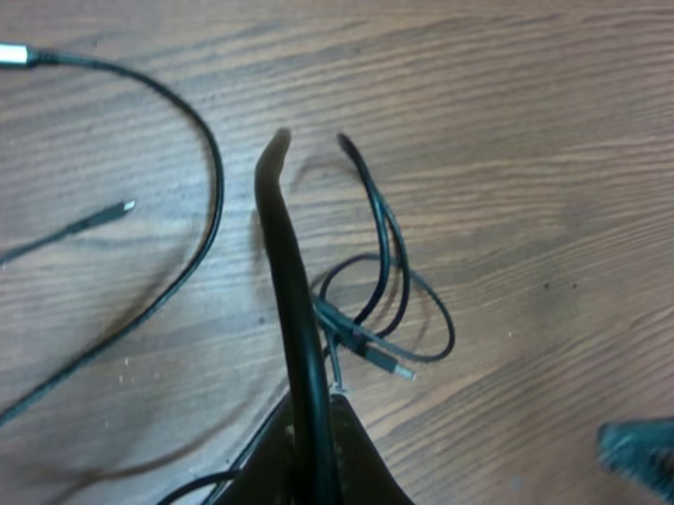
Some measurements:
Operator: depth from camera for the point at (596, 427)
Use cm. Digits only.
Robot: 40.2
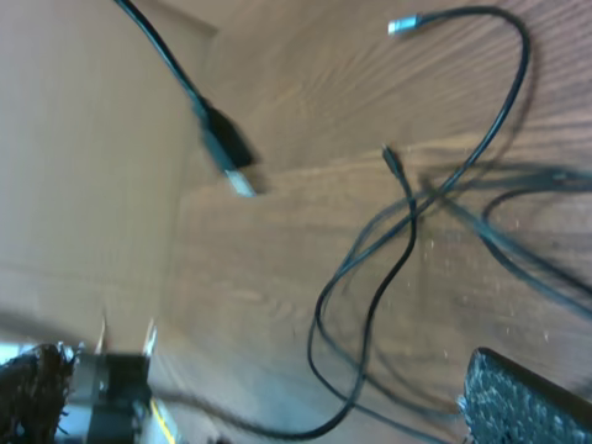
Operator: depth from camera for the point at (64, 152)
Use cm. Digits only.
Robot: 79.2
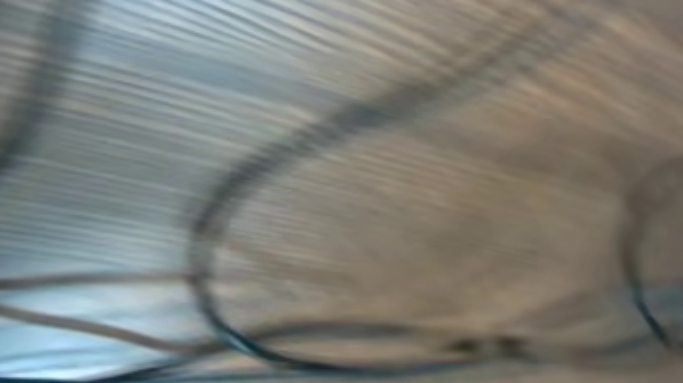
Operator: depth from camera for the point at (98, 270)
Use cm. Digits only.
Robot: 24.4
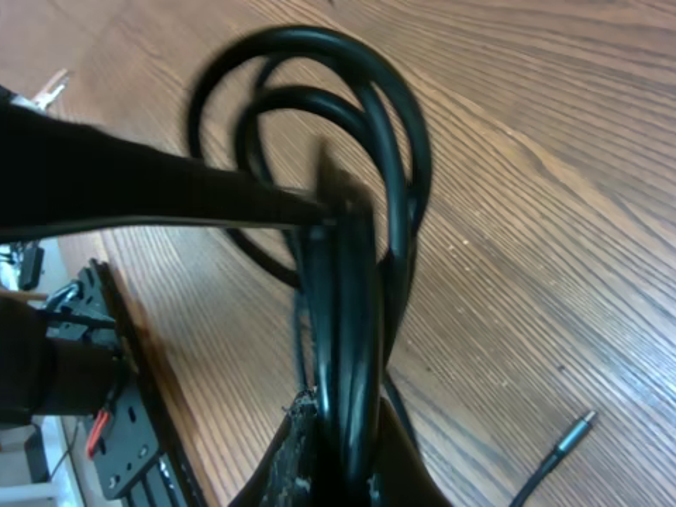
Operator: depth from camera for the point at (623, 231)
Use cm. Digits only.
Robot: 27.0
